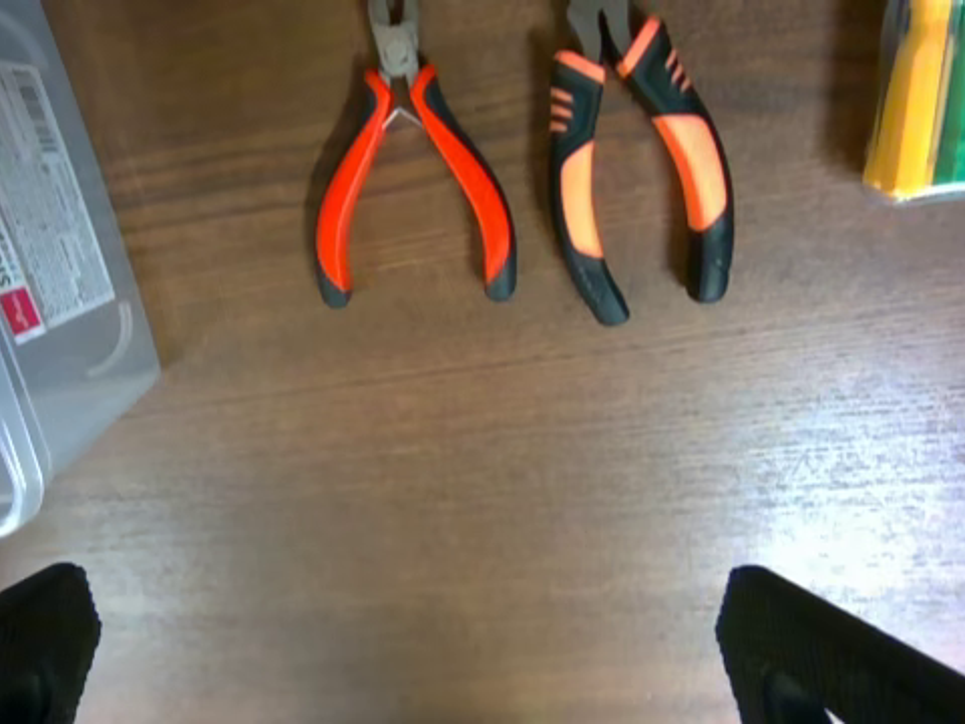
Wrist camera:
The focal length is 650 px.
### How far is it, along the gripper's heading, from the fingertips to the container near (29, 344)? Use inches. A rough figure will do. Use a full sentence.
Moving straight along its axis, the tool tip reaches the level of the container near (29, 344) after 4 in.

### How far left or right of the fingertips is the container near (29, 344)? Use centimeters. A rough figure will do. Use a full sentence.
Relative to the jaws, the side-to-side position of the container near (29, 344) is 11 cm left.

